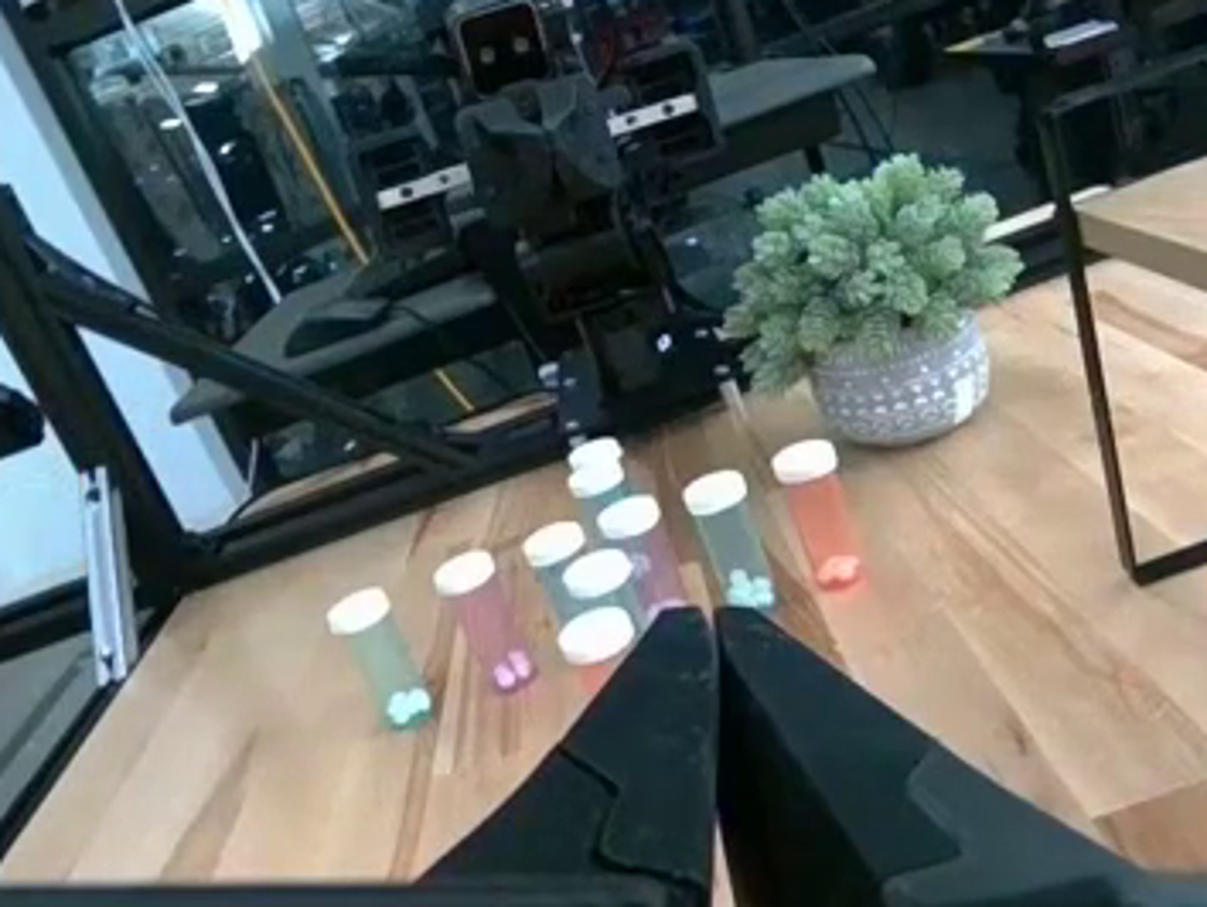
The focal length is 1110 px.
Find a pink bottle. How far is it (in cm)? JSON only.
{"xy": [472, 584], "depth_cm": 48.0}
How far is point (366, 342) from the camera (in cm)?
108.7
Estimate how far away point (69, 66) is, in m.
3.308
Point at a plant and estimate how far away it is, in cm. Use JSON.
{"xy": [874, 271], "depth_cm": 52.7}
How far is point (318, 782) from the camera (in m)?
0.486
